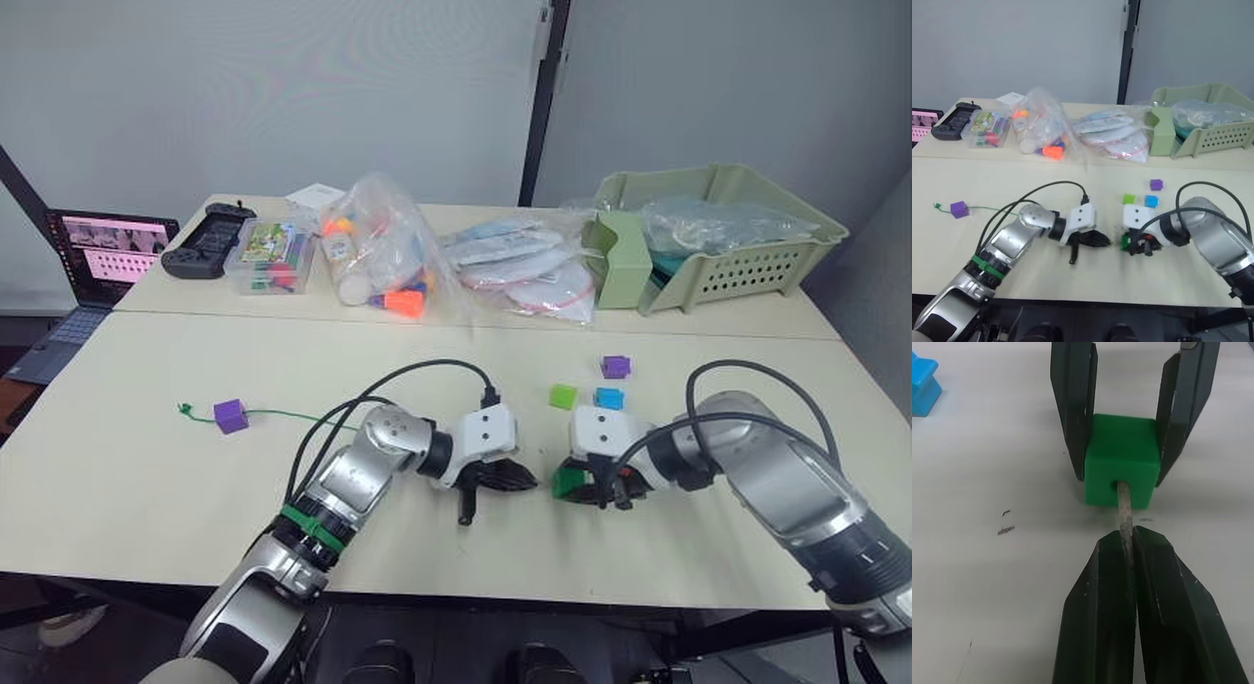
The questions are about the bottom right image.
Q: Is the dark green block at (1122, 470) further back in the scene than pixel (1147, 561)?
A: yes
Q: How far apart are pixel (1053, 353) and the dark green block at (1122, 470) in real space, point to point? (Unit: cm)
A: around 4.9 centimeters
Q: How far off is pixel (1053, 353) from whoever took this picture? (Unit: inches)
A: around 4.0 inches
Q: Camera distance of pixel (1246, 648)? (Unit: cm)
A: around 9.2 centimeters
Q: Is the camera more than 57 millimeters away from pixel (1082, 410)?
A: yes
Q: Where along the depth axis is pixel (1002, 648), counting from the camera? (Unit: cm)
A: around 9.8 centimeters
